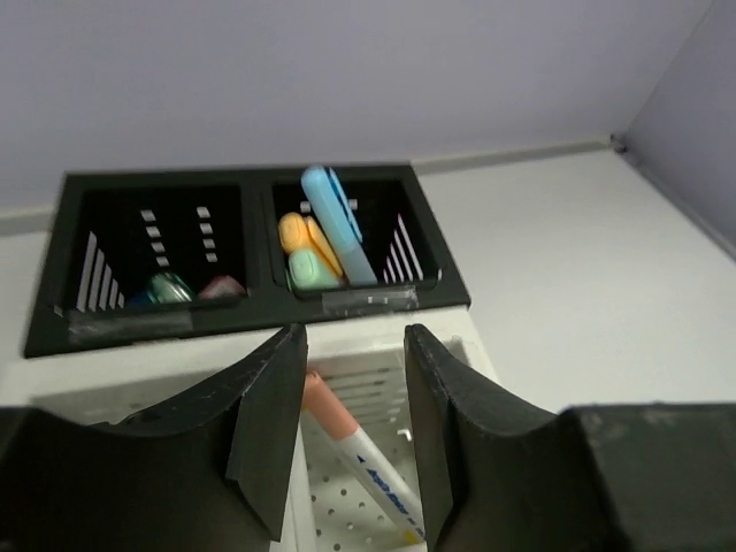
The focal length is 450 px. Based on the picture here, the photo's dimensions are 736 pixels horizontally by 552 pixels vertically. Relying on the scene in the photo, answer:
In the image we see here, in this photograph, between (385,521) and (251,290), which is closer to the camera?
(251,290)

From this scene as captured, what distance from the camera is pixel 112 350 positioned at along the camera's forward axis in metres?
0.174

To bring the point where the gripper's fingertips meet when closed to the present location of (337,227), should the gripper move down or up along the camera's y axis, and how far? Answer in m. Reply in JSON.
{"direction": "up", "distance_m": 0.046}

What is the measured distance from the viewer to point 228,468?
71 mm

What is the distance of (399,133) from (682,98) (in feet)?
1.206

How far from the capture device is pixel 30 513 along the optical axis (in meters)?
0.035

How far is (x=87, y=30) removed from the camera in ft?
1.030

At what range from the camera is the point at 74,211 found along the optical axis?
8.41 inches

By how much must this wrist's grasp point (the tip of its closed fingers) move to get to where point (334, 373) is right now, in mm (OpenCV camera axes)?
(-10, 23, 46)

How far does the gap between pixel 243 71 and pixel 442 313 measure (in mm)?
291

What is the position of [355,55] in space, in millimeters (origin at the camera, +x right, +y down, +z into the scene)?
(-14, -205, 404)

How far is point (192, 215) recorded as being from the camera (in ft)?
0.821

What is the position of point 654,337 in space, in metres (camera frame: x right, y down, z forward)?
(0.248, 0.048, 0.390)

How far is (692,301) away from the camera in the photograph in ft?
1.398

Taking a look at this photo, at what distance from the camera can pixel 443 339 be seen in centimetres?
19.9

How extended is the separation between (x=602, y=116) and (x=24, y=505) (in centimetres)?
68.9

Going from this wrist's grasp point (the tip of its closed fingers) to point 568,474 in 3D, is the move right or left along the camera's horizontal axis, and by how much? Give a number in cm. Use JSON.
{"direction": "right", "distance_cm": 2.1}

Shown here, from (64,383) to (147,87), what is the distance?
0.930ft

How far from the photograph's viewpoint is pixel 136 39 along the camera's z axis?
0.329 metres

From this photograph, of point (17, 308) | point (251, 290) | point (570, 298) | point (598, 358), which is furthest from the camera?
point (570, 298)

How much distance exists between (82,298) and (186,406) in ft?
0.524

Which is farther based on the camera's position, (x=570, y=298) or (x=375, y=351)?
(x=570, y=298)

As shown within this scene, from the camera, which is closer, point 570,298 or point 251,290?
point 251,290

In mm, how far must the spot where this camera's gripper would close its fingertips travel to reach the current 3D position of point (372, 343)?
44

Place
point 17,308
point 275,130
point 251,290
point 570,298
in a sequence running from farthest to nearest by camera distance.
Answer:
point 275,130
point 570,298
point 17,308
point 251,290

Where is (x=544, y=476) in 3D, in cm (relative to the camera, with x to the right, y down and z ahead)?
(1.5, 1.7, 3.9)

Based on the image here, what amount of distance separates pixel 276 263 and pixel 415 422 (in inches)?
4.80
